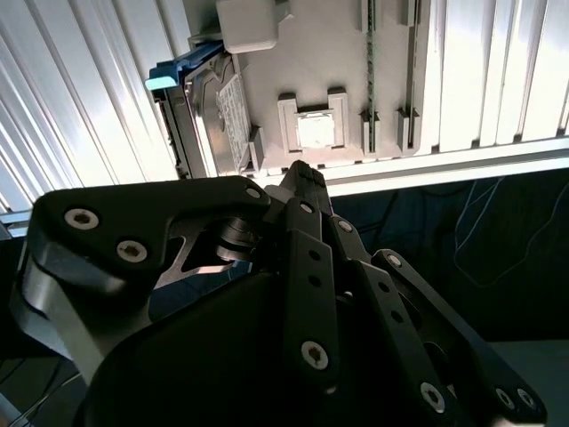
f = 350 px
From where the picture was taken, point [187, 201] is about 9.4 cm away.
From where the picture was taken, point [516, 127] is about 34.6 cm away.
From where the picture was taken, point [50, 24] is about 32.0 cm away.
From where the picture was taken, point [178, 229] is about 9.2 cm away.
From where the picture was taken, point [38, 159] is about 39.8 cm away.
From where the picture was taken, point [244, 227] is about 11.2 cm away.
